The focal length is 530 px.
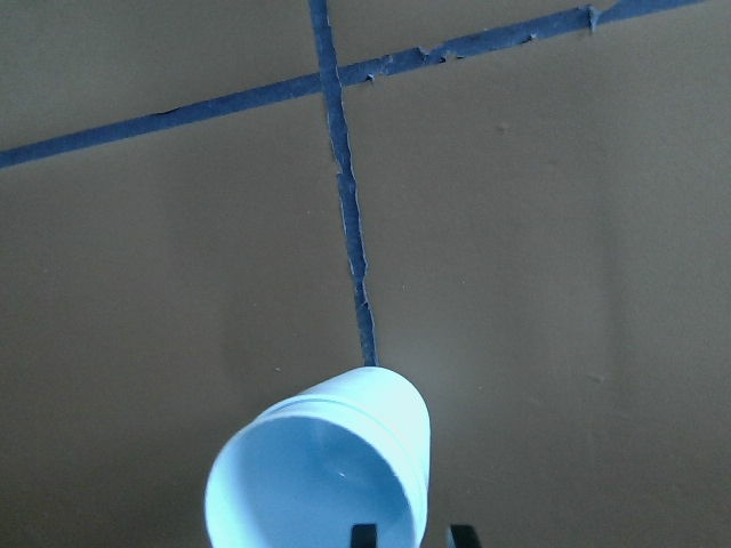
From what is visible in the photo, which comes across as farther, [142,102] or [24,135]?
[24,135]

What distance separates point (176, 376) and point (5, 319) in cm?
12.4

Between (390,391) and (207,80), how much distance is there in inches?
7.49

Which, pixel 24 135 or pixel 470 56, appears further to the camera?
pixel 24 135

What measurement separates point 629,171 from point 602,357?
8.7cm

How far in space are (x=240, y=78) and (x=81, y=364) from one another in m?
0.196

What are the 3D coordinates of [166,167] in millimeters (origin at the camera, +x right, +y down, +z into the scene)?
(-112, -59, 295)

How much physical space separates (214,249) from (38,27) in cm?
17.0

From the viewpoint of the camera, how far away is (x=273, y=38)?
274mm

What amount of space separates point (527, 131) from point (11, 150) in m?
0.300

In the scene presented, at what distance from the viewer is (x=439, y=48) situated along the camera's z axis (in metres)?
0.255

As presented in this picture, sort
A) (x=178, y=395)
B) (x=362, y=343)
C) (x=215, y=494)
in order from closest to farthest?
(x=215, y=494) → (x=362, y=343) → (x=178, y=395)

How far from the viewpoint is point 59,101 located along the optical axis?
308 millimetres

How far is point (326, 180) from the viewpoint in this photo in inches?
10.79

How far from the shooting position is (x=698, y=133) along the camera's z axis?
9.12 inches

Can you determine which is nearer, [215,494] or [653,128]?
[215,494]

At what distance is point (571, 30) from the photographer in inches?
9.46

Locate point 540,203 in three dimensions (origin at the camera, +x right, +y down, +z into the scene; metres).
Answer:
(0.082, -0.032, 0.250)

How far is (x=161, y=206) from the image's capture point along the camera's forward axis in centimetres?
29.8

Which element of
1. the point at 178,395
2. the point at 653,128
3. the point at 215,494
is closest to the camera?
the point at 215,494

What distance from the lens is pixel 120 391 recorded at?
31.5cm

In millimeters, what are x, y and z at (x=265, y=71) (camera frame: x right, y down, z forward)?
(-53, -105, 277)

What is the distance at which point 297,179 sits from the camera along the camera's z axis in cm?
27.8
